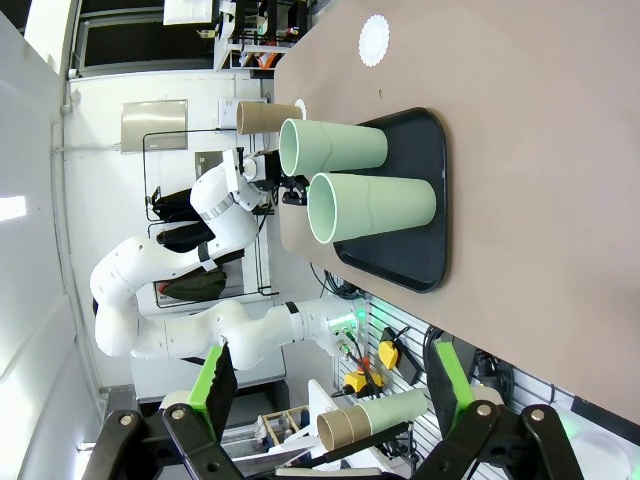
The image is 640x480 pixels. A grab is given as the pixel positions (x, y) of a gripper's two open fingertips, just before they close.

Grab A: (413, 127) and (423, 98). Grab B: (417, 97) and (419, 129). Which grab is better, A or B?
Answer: B

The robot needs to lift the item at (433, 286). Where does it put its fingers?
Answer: [[414, 101], [416, 126]]

